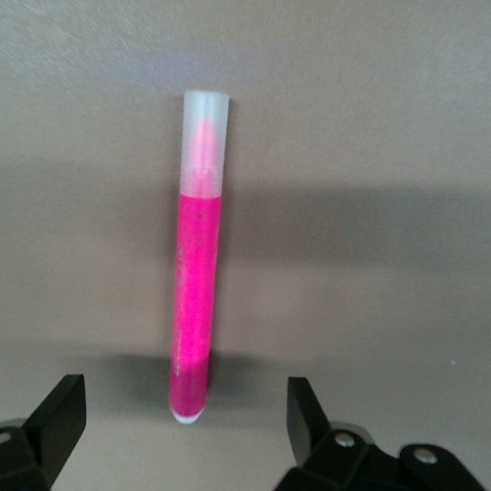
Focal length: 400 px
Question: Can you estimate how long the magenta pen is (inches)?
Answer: Approximately 5.2 inches.

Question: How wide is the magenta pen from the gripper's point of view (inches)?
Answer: Best guess: 0.6 inches.

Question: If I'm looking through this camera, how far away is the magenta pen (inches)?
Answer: That's 5.2 inches.

